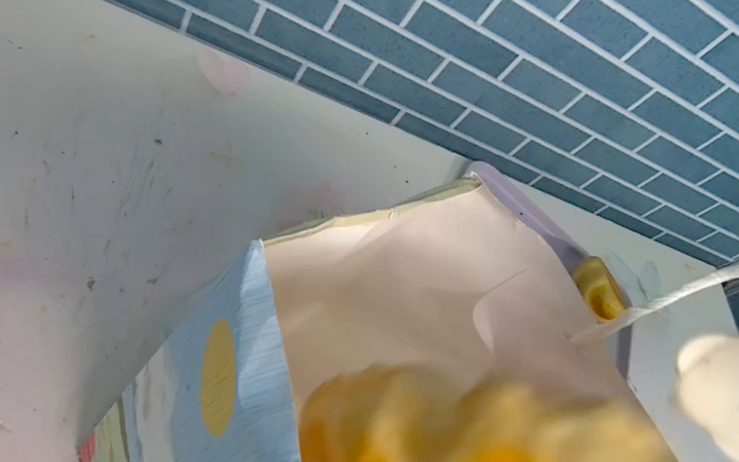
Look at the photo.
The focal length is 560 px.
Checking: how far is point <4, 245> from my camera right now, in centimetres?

37.3

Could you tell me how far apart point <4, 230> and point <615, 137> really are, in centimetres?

63.6

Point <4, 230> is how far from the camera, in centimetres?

37.8

